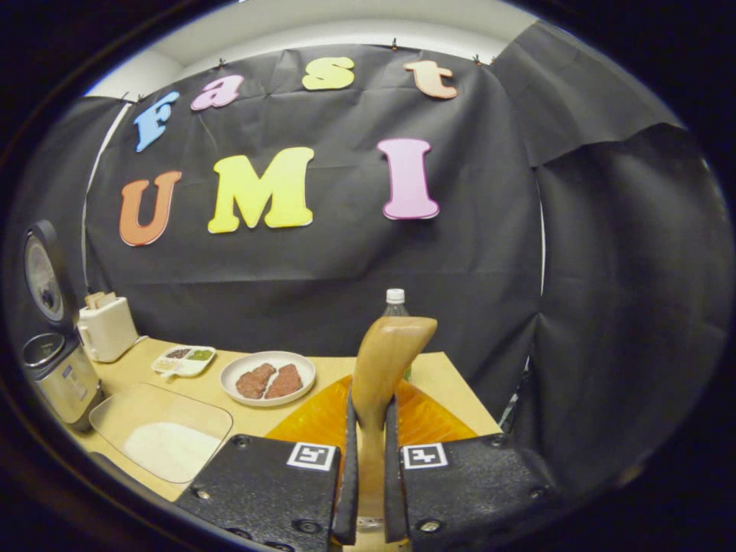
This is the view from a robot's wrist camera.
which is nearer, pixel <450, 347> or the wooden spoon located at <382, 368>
the wooden spoon located at <382, 368>
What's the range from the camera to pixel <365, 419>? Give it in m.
0.091m
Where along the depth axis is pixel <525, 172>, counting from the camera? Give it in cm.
63.0cm
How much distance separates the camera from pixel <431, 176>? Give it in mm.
650mm
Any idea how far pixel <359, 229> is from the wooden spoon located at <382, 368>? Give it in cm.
61.8cm
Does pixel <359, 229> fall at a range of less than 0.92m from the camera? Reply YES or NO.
YES
